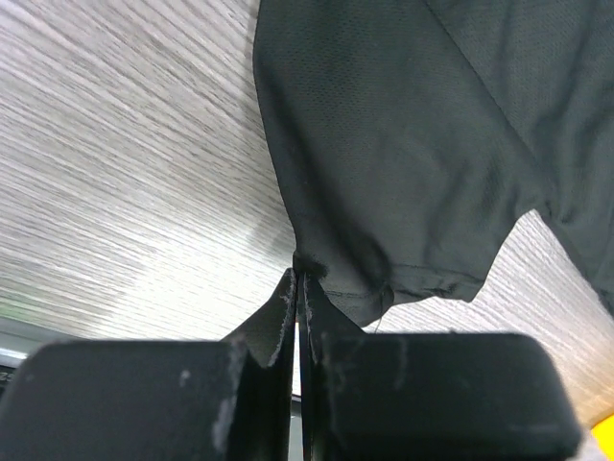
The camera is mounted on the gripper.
- real distance point 80,211 to point 569,94: 8.3 inches
- real distance point 270,28 to point 77,333: 6.3 inches
- real distance point 11,136 to point 144,315: 3.7 inches
- excess range of point 144,315 relative to point 80,211: 1.5 inches
- point 77,333 depth from viewpoint: 6.9 inches
- point 569,94 distance to camera: 6.5 inches
- camera depth of point 270,28: 4.7 inches
- point 11,136 distance from lens: 4.7 inches
